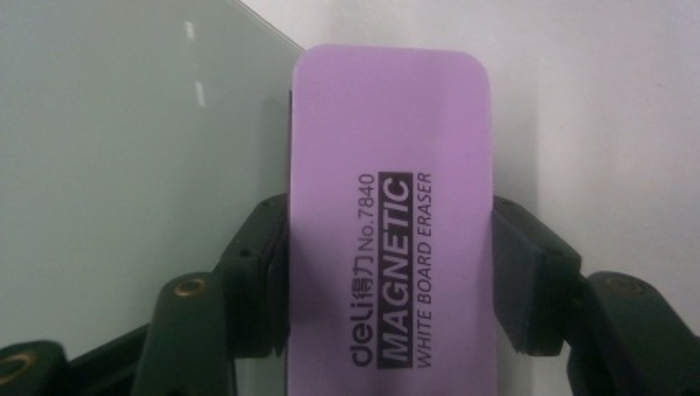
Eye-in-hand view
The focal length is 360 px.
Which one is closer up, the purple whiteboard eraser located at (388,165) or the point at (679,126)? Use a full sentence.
Looking at the purple whiteboard eraser located at (388,165) and the point at (679,126), the camera sits closer to the purple whiteboard eraser located at (388,165).
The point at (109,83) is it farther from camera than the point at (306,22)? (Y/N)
N
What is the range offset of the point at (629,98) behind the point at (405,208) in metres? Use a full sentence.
The depth of the point at (629,98) exceeds that of the point at (405,208) by 0.05 m.
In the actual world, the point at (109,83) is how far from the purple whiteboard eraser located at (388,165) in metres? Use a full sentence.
The point at (109,83) and the purple whiteboard eraser located at (388,165) are 0.06 m apart.
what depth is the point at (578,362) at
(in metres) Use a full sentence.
Relative to the camera, the point at (578,362) sits at a depth of 0.07 m.
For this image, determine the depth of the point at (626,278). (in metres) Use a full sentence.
From where the picture was taken, the point at (626,278) is about 0.07 m away.
